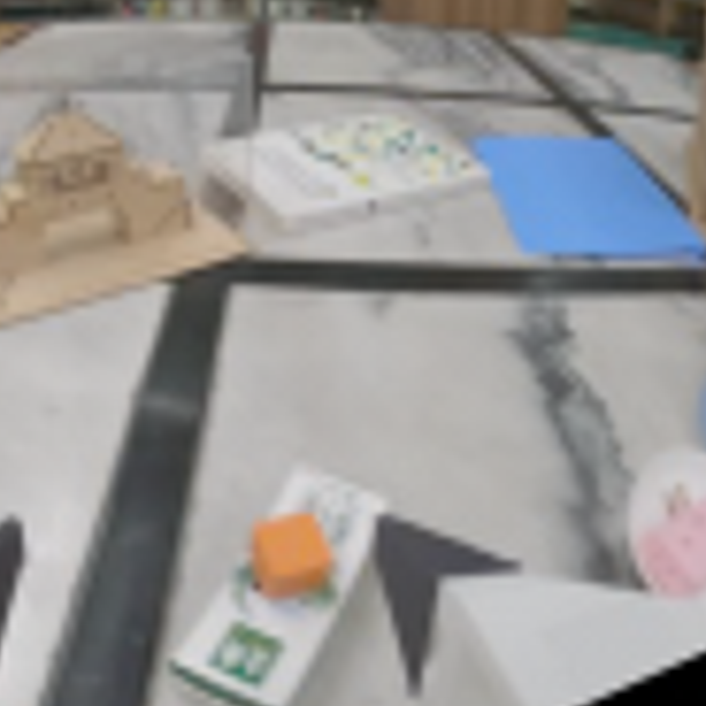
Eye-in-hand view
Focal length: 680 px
| closer: the surface at x=341, y=19 or the surface at x=579, y=318 | surface at x=579, y=318 |
| the surface at x=625, y=57 or the surface at x=103, y=372 farther away | surface at x=625, y=57 |
| camera depth of the surface at x=356, y=341 (cm) | 52.8 |
| depth reading for the surface at x=19, y=326 (cm) | 49.3 |
| depth at the surface at x=257, y=679 (cm) | 26.6 |
| the surface at x=19, y=326–the surface at x=103, y=372 distance (cm) | 9.6 |
